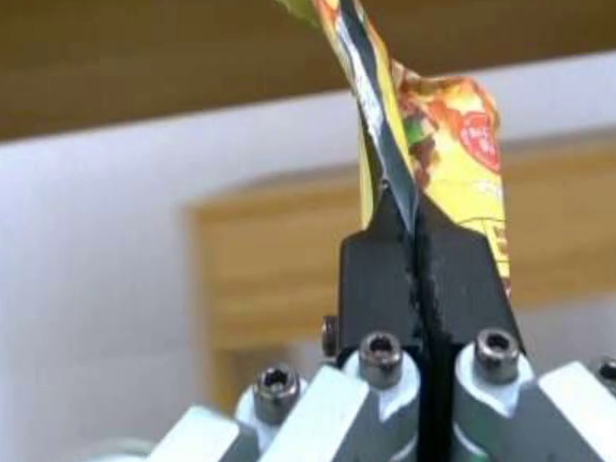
depth of pixel (567, 174)
(a) 20.3 centimeters
(b) 7.1 centimeters
(c) 34.4 centimeters
(d) 12.0 centimeters
c
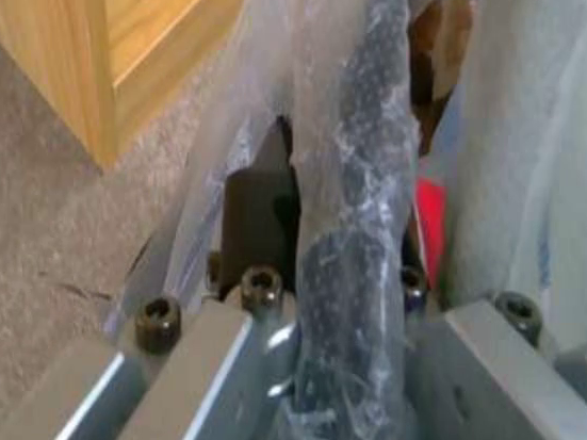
depth of pixel (281, 356)
(a) 6.7 centimeters
(b) 10.3 centimeters
b
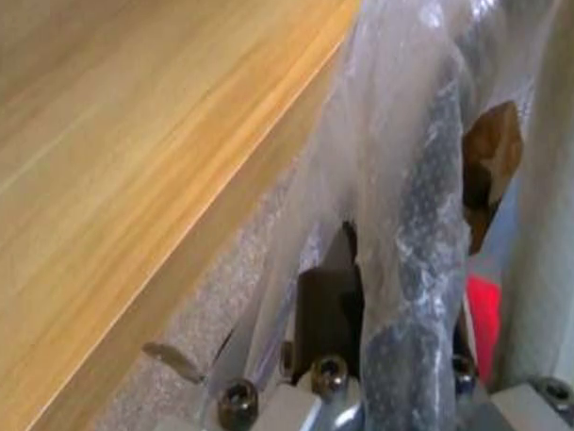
depth of pixel (25, 46)
(a) 22.2 centimeters
(b) 11.5 centimeters
(c) 42.8 centimeters
(d) 82.5 centimeters
c
